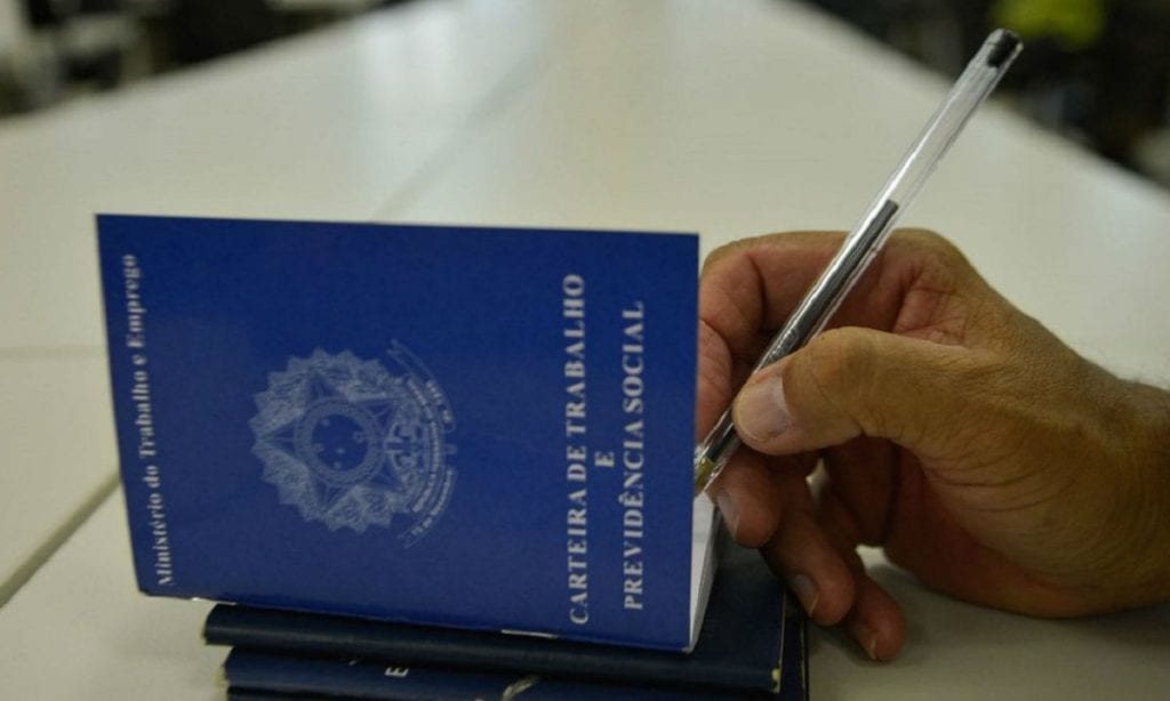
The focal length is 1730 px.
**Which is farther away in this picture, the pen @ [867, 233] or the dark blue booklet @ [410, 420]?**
The pen

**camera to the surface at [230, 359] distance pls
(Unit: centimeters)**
37.9 cm

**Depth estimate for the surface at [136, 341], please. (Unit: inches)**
15.0 in

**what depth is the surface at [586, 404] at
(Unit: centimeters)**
36.3 cm

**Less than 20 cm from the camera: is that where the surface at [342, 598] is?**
No

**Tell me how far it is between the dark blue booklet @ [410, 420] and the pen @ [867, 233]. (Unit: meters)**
0.137 m

